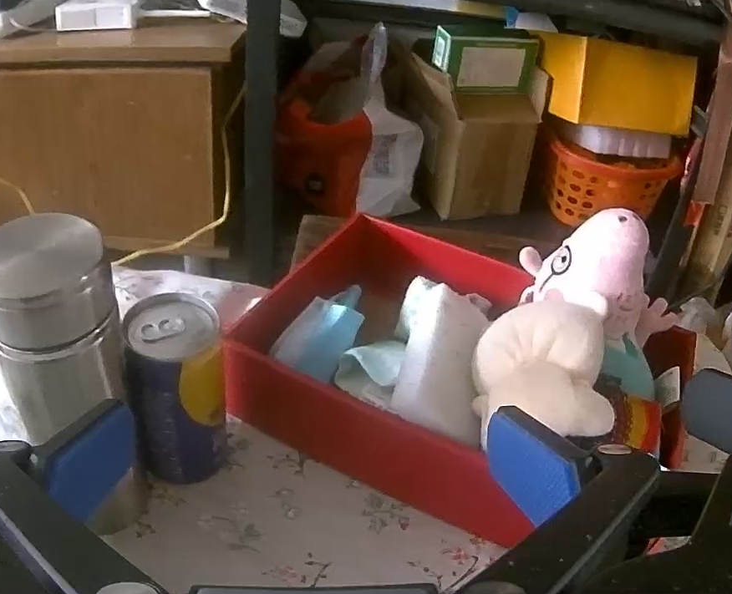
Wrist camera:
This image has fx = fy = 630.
Camera-to-spot at x=403, y=391 range, in centimetres? 32.7 cm
What depth does the camera see the spot at x=510, y=280 at, in centimetres? 45.6 cm
does the spot at x=161, y=229 sit closer to the lens than the spot at x=381, y=548 does
Yes or no? No
